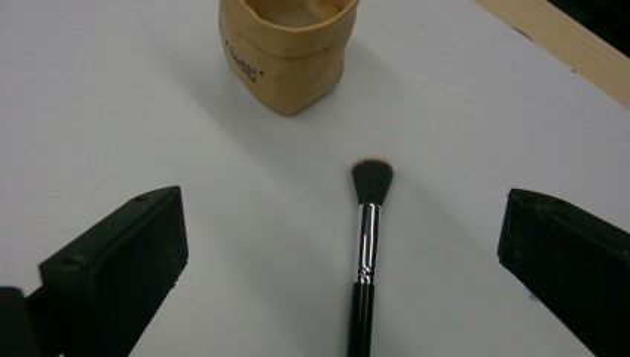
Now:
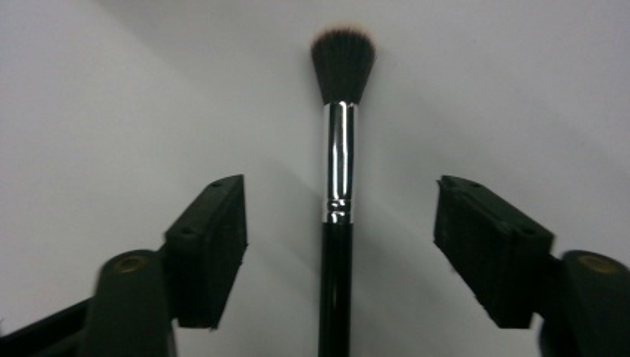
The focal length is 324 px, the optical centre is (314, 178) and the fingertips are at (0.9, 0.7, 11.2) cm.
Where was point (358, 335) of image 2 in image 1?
out of view
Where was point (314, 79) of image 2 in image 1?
[353, 188]
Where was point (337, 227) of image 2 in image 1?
[363, 286]
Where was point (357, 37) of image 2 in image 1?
[384, 164]
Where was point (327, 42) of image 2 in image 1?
[365, 165]
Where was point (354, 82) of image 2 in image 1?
[380, 192]
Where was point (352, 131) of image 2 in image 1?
[377, 223]
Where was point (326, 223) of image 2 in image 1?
[356, 283]
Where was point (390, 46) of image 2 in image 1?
[404, 173]
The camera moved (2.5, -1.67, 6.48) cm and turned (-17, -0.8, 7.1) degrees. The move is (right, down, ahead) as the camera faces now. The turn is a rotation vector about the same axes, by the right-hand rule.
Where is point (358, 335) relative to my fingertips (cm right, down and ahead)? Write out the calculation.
Same point in image 1: out of view, so can't triangulate
Depth ~ 12.6 cm
Right of the camera = (x - centre x) * depth / focal length = (358 - 314) * 12.6 / 324 = 1.7 cm
Down from the camera = (y - centre y) * depth / focal length = (335 - 178) * 12.6 / 324 = 6.1 cm
From the fingertips = (right, down, depth) - fingertips = (1.7, 6.1, 12.6) - (0.9, 0.7, 11.2) = (0.8, 5.4, 1.4) cm
Would the fingertips close on that exact spot? no
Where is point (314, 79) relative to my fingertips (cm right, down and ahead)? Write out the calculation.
Same point in image 1: (353, 188)
Lens distortion: small
Corrected for the turn = (353, 188) rotated by (17, 0.8, -7.1) degrees = (354, 84)
Parallax in x = 354 - 314 = 40 px
Pixels from centre = 354 - 314 = 40 px
Depth = (focal length * move right - pixels from centre * move ahead) / parallax = (324 * 2.5 - 40 * 6.48) / 40 = (810 - 259.2) / 40 = 550.8 / 40 = 13.8 cm
Right of the camera = (x - centre x) * depth / focal length = (314 - 314) * 13.8 / 324 = 0.0 cm
Down from the camera = (y - centre y) * depth / focal length = (79 - 178) * 13.8 / 324 = -4.2 cm
From the fingertips = (right, down, depth) - fingertips = (0.0, -4.2, 13.8) - (0.9, 0.7, 11.2) = (-0.9, -4.9, 2.6) cm
Would the fingertips close on that exact spot? no
